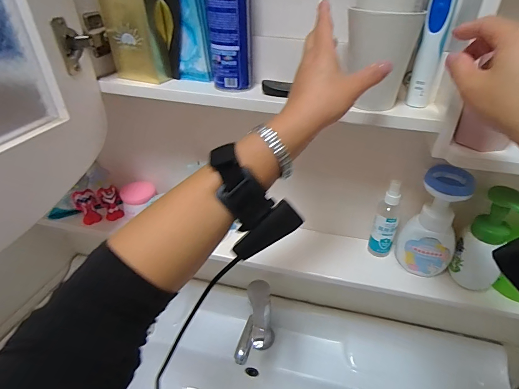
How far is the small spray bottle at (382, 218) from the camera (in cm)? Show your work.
Endpoints: (397, 181), (376, 257)
Real size ≈ 12.6 cm
Size in the image = √((397 − 376)² + (257 − 181)²) = 79 px
Focal length ≈ 320 px
Depth = focal length × real size / size in the image = 320 × 12.6 / 79 = 51.0 cm
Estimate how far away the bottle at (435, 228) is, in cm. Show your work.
Endpoints: (452, 166), (415, 275)
Real size ≈ 17.4 cm
Size in the image = √((452 − 415)² + (275 − 166)²) = 115 px
Depth = focal length × real size / size in the image = 320 × 17.4 / 115 = 48.4 cm
